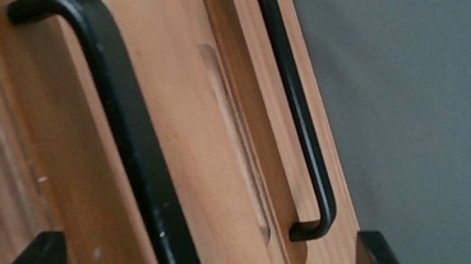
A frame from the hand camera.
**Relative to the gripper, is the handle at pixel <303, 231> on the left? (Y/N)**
N.

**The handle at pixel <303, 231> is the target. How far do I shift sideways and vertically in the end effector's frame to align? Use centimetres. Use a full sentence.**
It's 4.7 cm right and 5.5 cm down in the gripper's frame.

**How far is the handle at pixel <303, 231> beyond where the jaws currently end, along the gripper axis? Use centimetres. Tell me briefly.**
12.3 cm forward.

